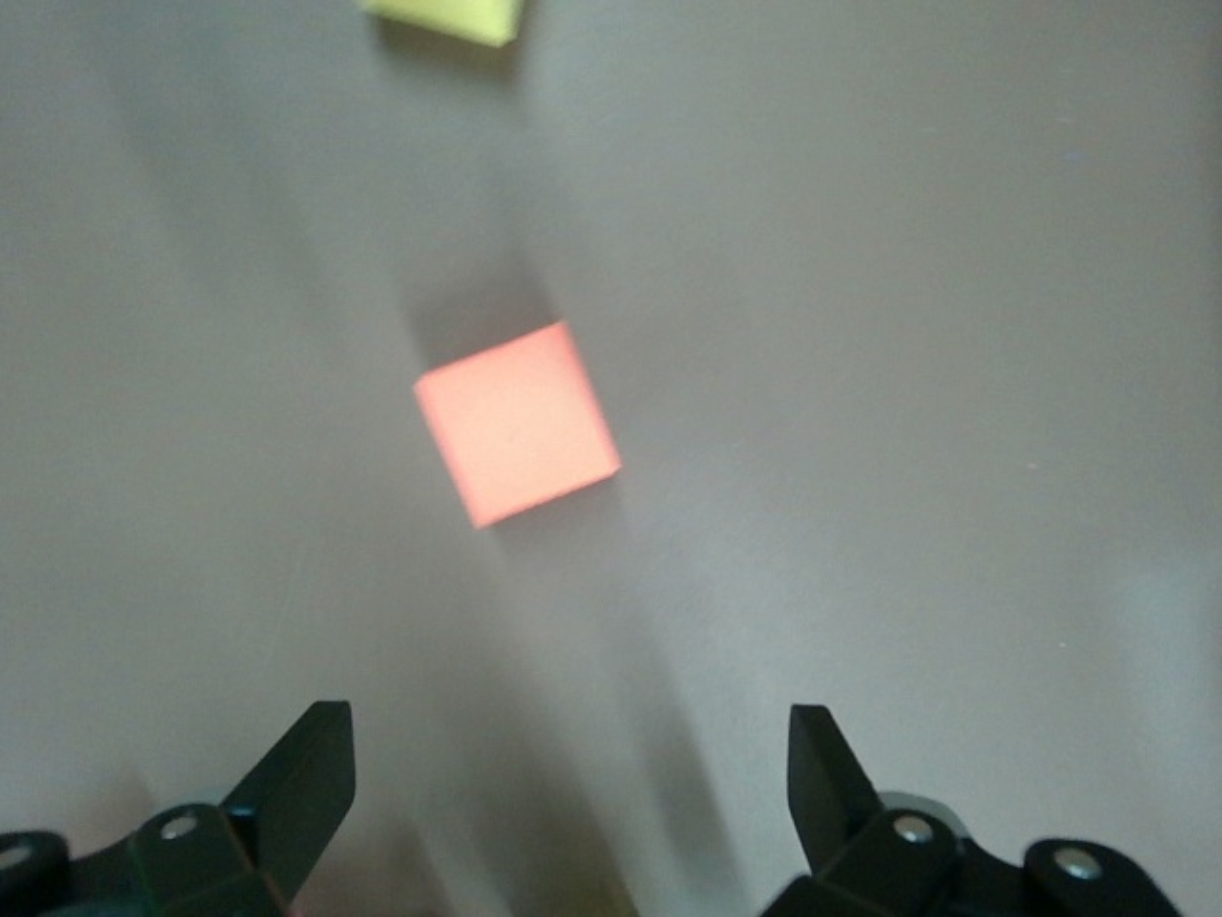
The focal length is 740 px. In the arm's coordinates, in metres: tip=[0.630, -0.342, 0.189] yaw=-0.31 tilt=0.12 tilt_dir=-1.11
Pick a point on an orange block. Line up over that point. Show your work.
Orange block: pixel (510, 411)
Spot straight below the gripper: (562, 528)
Error right in the picture ≈ -0.018 m
Error up in the picture ≈ 0.063 m
Picture right, in the arm's axes = (cos(yaw), sin(yaw)) = (cos(-0.31), sin(-0.31)) = (0.952, -0.305)
Picture up, in the arm's axes = (-sin(yaw), cos(yaw)) = (0.305, 0.952)
Move = error right × picture right + error up × picture up = -0.018 × (0.952, -0.305) + 0.063 × (0.305, 0.952) = (0.002, 0.065) m
New position = tip + move = (0.630, -0.342) + (0.002, 0.065) = (0.632, -0.277) m
Length of the move = √(0.002² + 0.065²) = 0.065 m
Lined up to begin with (within 0.02 m)? 0.065 ≥ 0.02, so no
